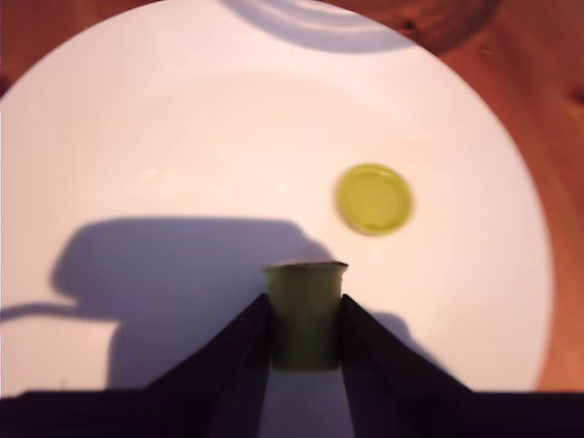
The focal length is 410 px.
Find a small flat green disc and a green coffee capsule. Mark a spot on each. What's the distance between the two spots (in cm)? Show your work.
Small flat green disc: at (373, 198), depth ≈ 16.6 cm
Green coffee capsule: at (303, 310), depth ≈ 11.5 cm
Gap across the image ≈ 4.4 cm
Depth gap = 16.6 - 11.5 = 5.1 cm
Distance = √(gap across the image² + depth gap²) = √(4.4² + 5.1²) = 6.7 cm
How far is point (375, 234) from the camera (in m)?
0.160
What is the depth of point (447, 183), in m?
0.171
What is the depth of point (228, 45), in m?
0.174
